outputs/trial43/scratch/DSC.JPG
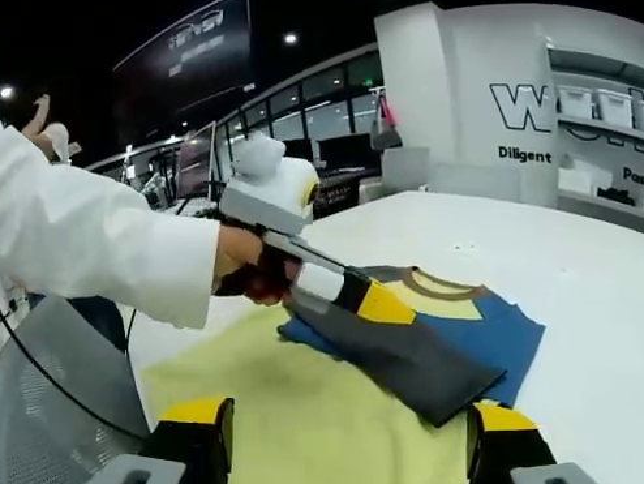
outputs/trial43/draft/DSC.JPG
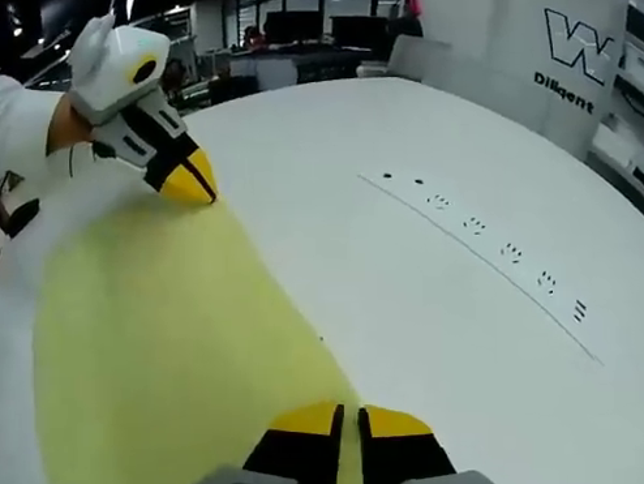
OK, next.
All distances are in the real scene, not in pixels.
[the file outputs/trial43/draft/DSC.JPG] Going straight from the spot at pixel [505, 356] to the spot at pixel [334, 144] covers 30 centimetres.
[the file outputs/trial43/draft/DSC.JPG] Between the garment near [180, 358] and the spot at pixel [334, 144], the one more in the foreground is the garment near [180, 358].
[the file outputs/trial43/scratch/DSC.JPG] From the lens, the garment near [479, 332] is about 27 centimetres away.
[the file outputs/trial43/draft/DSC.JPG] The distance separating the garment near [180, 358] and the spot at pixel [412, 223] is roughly 20 centimetres.
